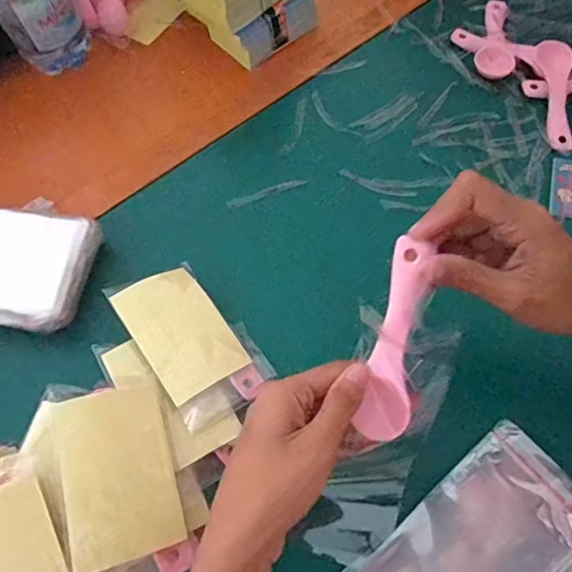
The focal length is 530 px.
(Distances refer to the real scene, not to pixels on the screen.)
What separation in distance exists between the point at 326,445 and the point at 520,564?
13.7cm

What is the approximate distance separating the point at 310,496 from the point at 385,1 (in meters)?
0.486

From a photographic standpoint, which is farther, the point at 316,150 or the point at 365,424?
the point at 316,150

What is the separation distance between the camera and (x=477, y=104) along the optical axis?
465 mm

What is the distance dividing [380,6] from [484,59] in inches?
5.05

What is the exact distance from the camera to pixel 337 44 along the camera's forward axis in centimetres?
50.4

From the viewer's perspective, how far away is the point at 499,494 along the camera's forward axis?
12.46 inches

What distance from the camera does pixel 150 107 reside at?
0.484m

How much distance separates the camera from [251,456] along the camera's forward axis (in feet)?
0.884

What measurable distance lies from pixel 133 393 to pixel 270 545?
0.440 feet

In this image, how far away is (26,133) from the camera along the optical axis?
474mm

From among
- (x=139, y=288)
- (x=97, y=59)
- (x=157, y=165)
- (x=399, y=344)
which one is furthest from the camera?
(x=97, y=59)

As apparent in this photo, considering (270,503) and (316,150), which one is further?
(316,150)

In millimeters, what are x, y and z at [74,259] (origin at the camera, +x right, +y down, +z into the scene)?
(-150, -20, 381)

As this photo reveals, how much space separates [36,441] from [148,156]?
248 millimetres

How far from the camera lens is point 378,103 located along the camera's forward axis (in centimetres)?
47.3

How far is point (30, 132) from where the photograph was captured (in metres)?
0.474

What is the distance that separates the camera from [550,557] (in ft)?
0.992

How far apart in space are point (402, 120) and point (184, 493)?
0.347 meters

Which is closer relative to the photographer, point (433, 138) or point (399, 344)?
point (399, 344)

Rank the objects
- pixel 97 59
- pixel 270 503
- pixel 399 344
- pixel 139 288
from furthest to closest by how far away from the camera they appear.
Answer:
pixel 97 59, pixel 139 288, pixel 399 344, pixel 270 503

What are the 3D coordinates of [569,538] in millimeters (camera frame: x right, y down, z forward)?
(158, 139, 302)

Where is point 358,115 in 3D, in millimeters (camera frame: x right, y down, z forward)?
(66, -155, 467)
